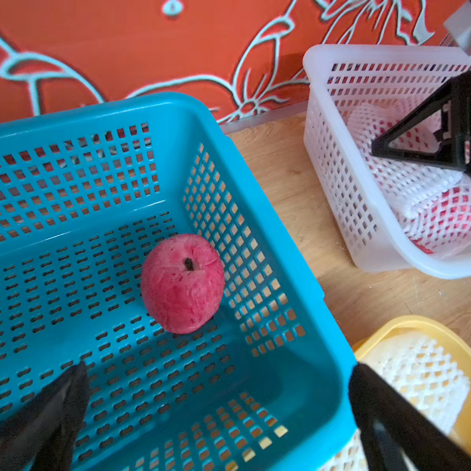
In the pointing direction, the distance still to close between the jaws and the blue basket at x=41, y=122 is 14.7 centimeters.
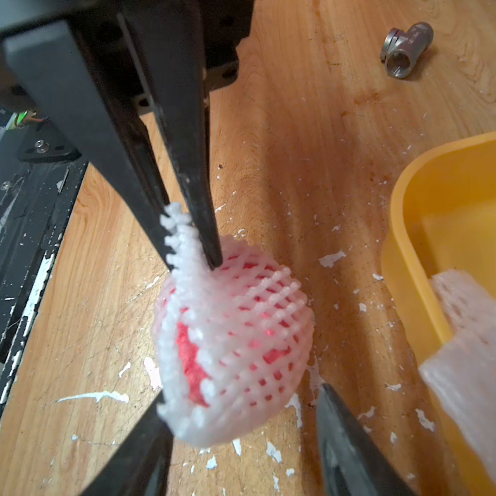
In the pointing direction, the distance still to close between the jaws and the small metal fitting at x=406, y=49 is 26.6 centimeters.
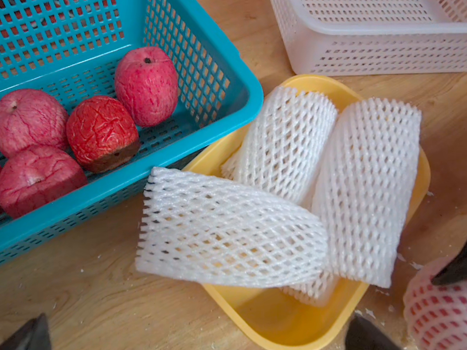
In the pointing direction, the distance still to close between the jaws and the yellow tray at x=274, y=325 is 11.2 centimeters.
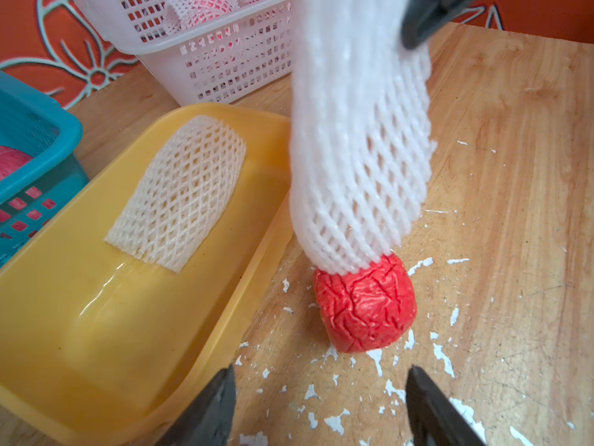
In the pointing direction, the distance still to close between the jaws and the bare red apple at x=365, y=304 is 5.1 centimeters.
